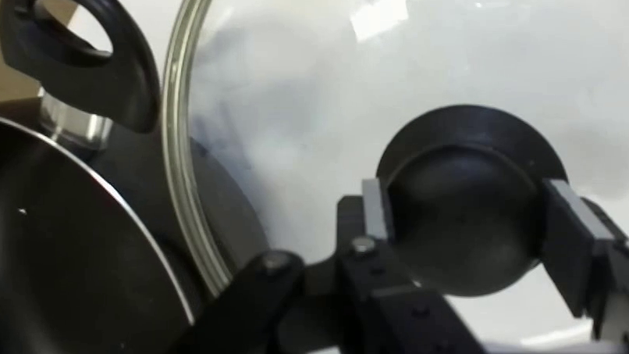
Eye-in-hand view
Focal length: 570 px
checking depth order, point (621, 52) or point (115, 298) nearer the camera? point (621, 52)
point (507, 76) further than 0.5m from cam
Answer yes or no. no
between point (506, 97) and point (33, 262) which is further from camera point (33, 262)
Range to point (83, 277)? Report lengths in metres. 0.413
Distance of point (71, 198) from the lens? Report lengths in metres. 0.401
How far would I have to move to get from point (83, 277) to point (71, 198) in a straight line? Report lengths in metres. 0.056
